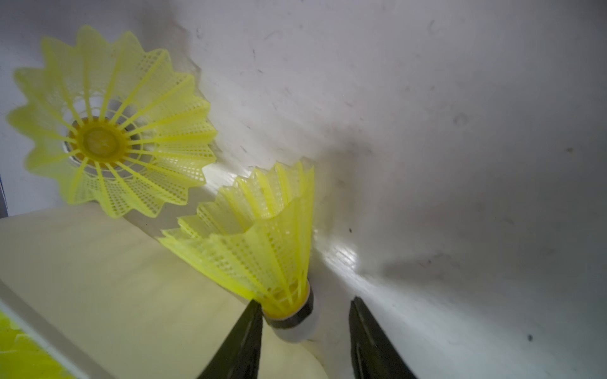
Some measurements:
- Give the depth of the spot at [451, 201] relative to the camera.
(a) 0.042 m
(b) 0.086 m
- b
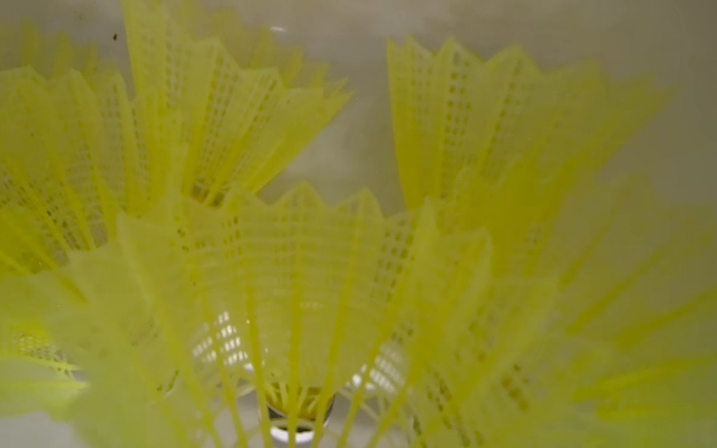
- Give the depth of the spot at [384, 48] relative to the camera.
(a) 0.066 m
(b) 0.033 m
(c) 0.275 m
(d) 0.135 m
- d
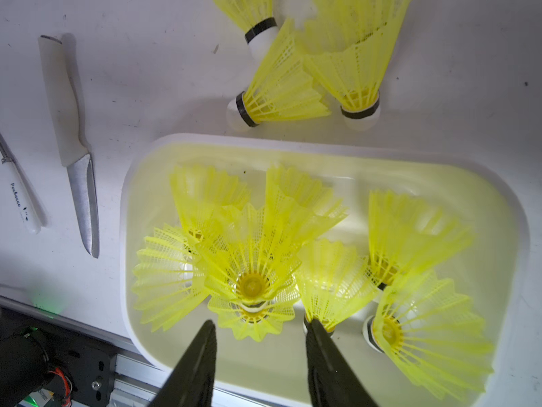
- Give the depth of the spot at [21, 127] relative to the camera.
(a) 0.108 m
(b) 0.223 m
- b
